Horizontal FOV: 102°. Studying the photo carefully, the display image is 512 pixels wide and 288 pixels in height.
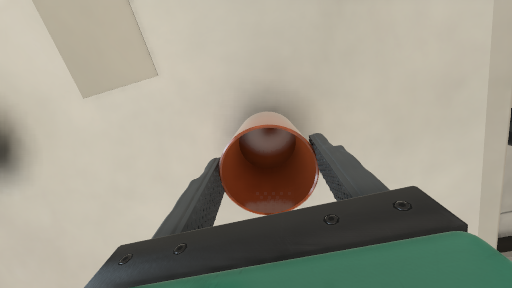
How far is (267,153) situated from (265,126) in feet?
0.307

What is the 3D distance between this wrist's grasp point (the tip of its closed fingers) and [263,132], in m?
0.056

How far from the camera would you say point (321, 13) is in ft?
0.711

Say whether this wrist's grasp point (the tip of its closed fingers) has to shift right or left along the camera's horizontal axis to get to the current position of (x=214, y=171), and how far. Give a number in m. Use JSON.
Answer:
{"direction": "left", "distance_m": 0.042}

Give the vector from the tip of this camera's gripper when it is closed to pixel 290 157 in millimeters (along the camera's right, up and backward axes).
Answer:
(31, -3, -58)

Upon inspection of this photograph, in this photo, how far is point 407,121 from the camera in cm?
24.9

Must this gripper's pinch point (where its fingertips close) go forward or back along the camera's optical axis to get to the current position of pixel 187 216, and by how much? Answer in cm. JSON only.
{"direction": "back", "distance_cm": 7.6}

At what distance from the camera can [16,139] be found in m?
0.274

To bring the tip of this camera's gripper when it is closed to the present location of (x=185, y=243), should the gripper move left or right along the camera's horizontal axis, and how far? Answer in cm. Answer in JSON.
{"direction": "left", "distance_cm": 3.4}

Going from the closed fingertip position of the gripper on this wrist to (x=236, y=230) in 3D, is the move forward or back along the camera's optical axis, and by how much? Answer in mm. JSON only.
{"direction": "back", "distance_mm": 114}

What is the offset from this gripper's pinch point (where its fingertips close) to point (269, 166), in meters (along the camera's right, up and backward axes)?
(0.006, -0.014, -0.063)

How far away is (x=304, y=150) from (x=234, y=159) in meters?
0.070

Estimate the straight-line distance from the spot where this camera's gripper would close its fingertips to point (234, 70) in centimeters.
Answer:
11.5

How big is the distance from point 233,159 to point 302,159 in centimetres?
6.9

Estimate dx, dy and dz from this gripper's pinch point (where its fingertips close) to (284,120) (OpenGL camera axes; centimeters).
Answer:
(1.6, 3.4, -0.6)

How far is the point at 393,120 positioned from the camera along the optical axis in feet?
0.819

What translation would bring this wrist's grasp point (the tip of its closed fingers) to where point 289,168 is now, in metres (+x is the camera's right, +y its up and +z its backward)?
(0.027, -0.014, -0.043)

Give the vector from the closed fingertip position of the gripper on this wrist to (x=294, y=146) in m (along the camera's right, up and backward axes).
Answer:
(0.035, 0.010, -0.054)

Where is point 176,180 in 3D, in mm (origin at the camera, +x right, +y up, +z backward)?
(-109, -50, -286)

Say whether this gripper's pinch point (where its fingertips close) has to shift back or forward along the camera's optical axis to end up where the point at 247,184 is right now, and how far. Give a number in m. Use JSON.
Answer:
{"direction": "forward", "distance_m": 0.023}
